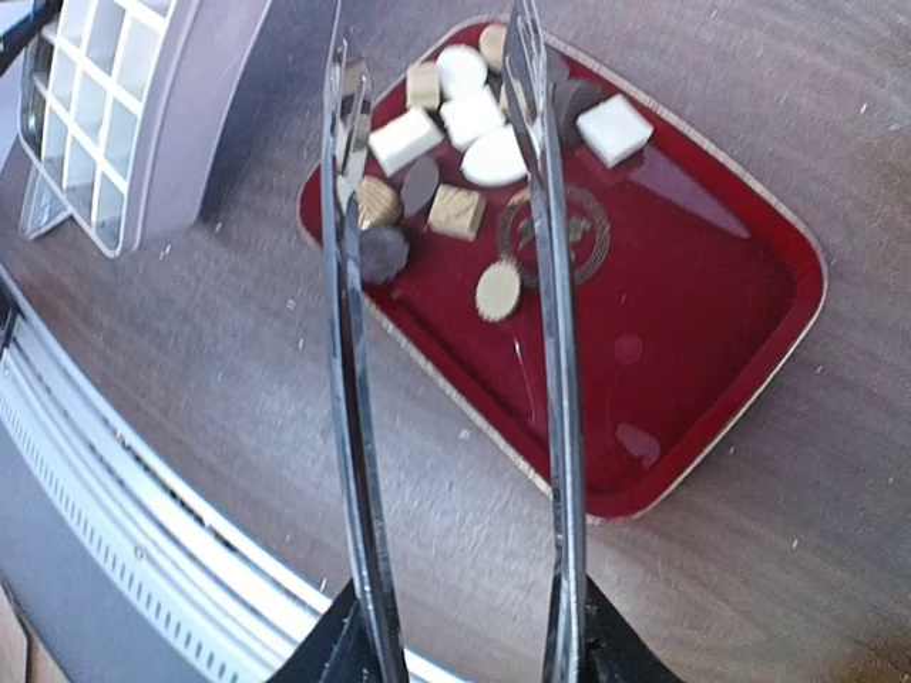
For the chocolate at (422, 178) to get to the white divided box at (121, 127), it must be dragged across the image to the left.
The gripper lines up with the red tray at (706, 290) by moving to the right.
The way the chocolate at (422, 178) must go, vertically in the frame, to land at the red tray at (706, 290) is down.
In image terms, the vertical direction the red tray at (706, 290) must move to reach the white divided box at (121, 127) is up.
